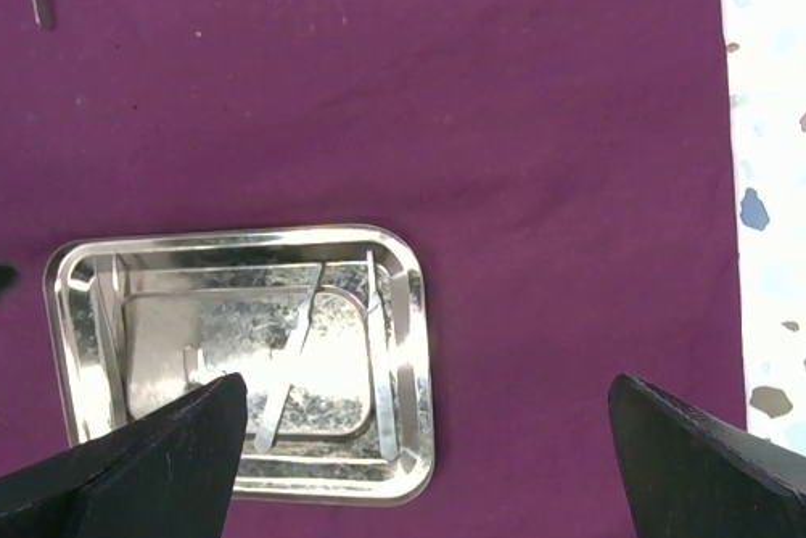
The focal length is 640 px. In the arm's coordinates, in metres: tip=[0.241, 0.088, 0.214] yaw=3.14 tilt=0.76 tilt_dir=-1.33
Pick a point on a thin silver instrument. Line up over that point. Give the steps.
Thin silver instrument: pixel (296, 340)
Where the gripper would land: (516, 296)
Gap right in the picture ≈ -0.129 m
Gap up in the picture ≈ -0.029 m
Picture right, in the arm's axes = (cos(yaw), sin(yaw)) = (cos(3.14), sin(3.14)) = (-1.000, 0.002)
Picture up, in the arm's axes = (-sin(yaw), cos(yaw)) = (-0.002, -1.000)
Move = gap right × picture right + gap up × picture up = -0.129 × (-1.000, 0.002) + (-0.029) × (-0.002, -1.000) = (0.129, 0.029) m
Target = tip + move = (0.241, 0.088) + (0.129, 0.029) = (0.370, 0.117) m
Length of the move = √(0.129² + 0.029²) = 0.132 m
Lined up to begin with (within 0.02 m)? 0.132 ≥ 0.02, so no
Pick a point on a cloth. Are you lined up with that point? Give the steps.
Cloth: pixel (496, 91)
Where the gripper would land: (516, 296)
Gap right in the picture ≈ -0.012 m
Gap up in the picture ≈ 0.106 m
Picture right, in the arm's axes = (cos(yaw), sin(yaw)) = (cos(3.14), sin(3.14)) = (-1.000, 0.002)
Picture up, in the arm's axes = (-sin(yaw), cos(yaw)) = (-0.002, -1.000)
Move = gap right × picture right + gap up × picture up = -0.012 × (-1.000, 0.002) + 0.106 × (-0.002, -1.000) = (0.012, -0.106) m
Target = tip + move = (0.241, 0.088) + (0.012, -0.106) = (0.253, -0.018) m
Length of the move = √(0.012² + (-0.106)²) = 0.107 m
Lined up (within 0.02 m)? 0.107 ≥ 0.02, so no
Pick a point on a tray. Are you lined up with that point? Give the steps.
Tray: pixel (311, 311)
Where the gripper would land: (516, 296)
Gap right in the picture ≈ -0.119 m
Gap up in the picture ≈ -0.012 m
Picture right, in the arm's axes = (cos(yaw), sin(yaw)) = (cos(3.14), sin(3.14)) = (-1.000, 0.002)
Picture up, in the arm's axes = (-sin(yaw), cos(yaw)) = (-0.002, -1.000)
Move = gap right × picture right + gap up × picture up = -0.119 × (-1.000, 0.002) + (-0.012) × (-0.002, -1.000) = (0.119, 0.012) m
Target = tip + move = (0.241, 0.088) + (0.119, 0.012) = (0.360, 0.100) m
Length of the move = √(0.119² + 0.012²) = 0.120 m
Lined up (within 0.02 m)? 0.120 ≥ 0.02, so no
